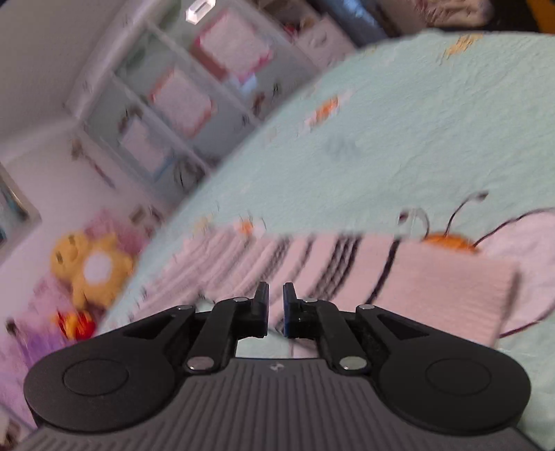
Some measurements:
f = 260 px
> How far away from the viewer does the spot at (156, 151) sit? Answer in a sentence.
It's 8 ft away.
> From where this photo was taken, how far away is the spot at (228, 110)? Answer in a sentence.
I'd estimate 7 ft.
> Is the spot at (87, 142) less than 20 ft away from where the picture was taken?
Yes.
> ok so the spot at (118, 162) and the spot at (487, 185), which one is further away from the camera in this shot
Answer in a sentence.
It would be the spot at (118, 162).
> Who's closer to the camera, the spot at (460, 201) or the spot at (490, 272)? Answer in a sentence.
The spot at (490, 272) is nearer.
